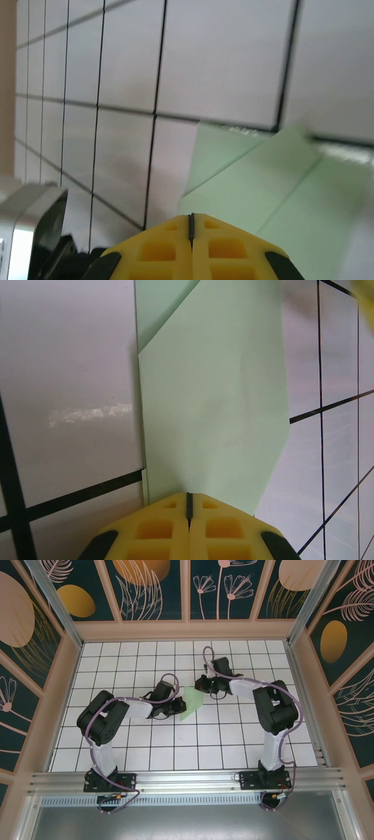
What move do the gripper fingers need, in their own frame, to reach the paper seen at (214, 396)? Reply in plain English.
The displacement from the fingertips to the paper seen at (214, 396) in the end-effector frame is 1.1cm to the right, 3.5cm up and 3.1cm forward.
